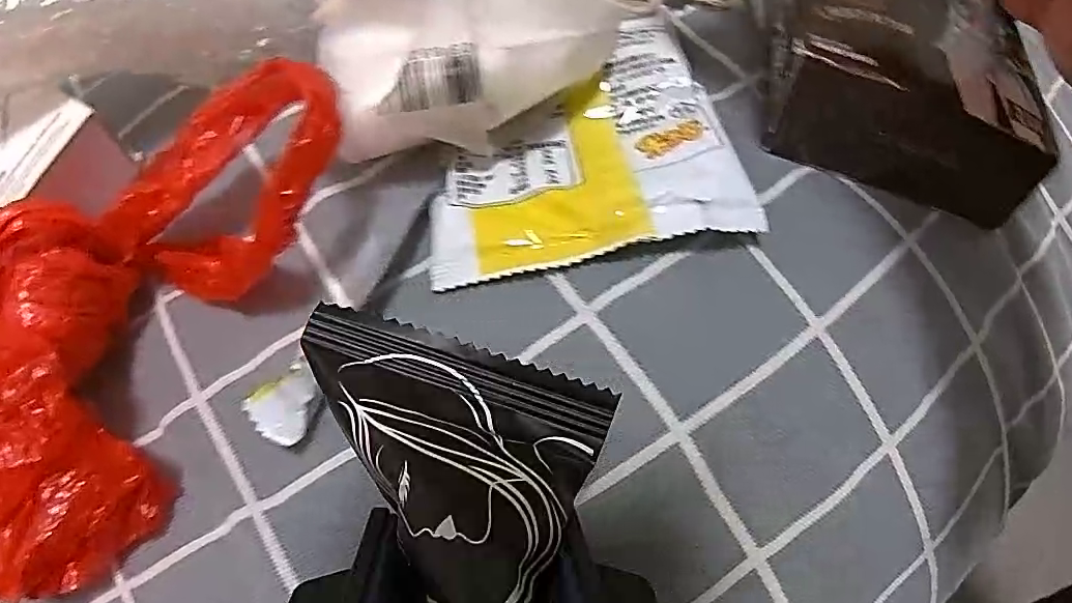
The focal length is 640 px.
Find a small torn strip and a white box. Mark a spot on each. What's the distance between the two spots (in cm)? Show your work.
Small torn strip: pixel (281, 410), depth ~ 14.9 cm
White box: pixel (34, 144), depth ~ 15.3 cm
Difference across the image ~ 11.8 cm
Depth difference = 15.3 - 14.9 = 0.4 cm
Straight-line distance = sqrt(difference across the image**2 + depth difference**2) = sqrt(11.8**2 + 0.4**2) = 11.8 cm
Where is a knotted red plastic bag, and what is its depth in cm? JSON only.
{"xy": [17, 490], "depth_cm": 12.4}
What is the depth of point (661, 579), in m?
0.137
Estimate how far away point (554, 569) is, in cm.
9.8
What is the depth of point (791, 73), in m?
0.143
